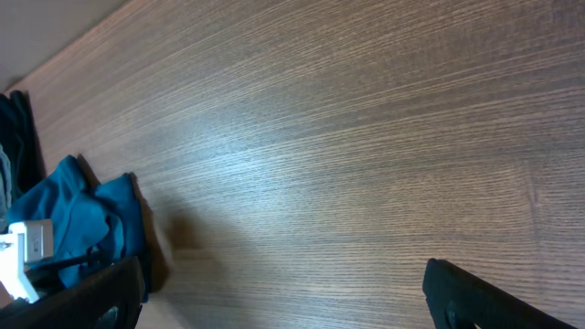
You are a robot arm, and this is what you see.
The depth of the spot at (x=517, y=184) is 205 millimeters.
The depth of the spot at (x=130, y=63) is 390 millimeters.
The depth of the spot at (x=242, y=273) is 319 millimeters.
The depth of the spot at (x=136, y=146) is 391 millimeters.
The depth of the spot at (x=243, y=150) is 312 millimeters.
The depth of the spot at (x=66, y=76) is 463 millimeters.
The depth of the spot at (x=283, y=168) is 290 millimeters.
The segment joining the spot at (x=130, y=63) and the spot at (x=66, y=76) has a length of 159 millimeters.
